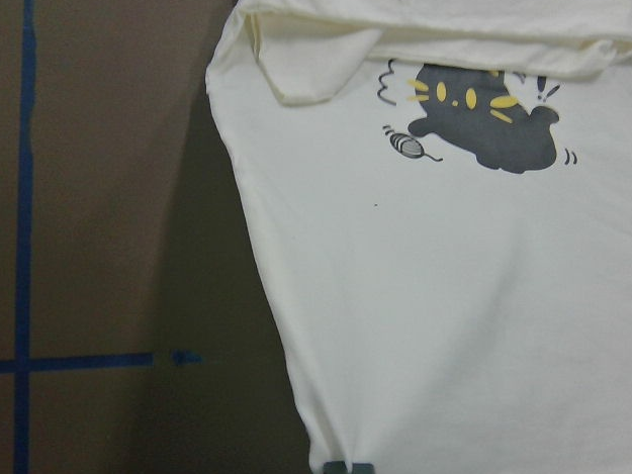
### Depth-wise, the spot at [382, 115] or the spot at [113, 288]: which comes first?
spot at [113, 288]

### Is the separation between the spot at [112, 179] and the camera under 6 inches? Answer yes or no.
No.

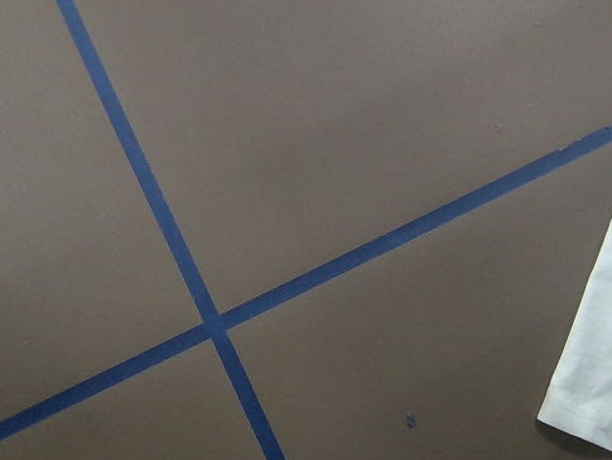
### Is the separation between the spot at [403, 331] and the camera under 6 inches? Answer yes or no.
No.

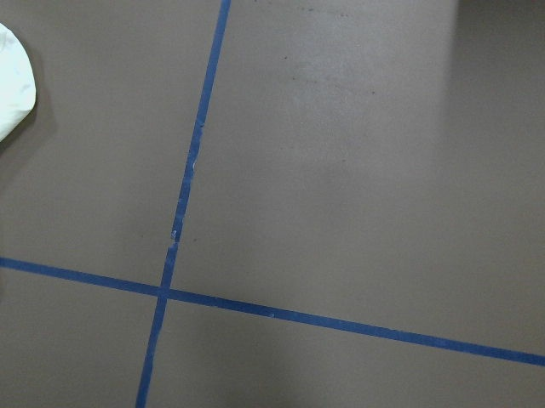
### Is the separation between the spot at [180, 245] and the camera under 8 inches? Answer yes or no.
No.

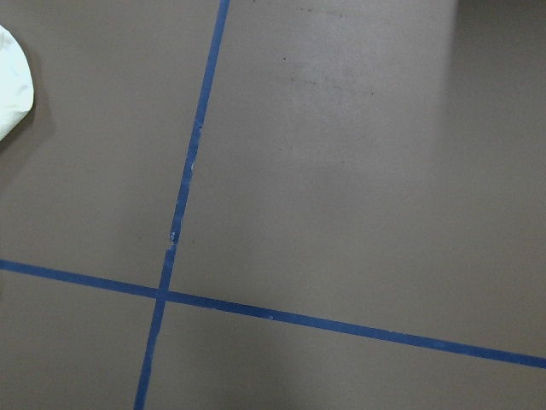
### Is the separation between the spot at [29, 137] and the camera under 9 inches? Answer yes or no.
No.

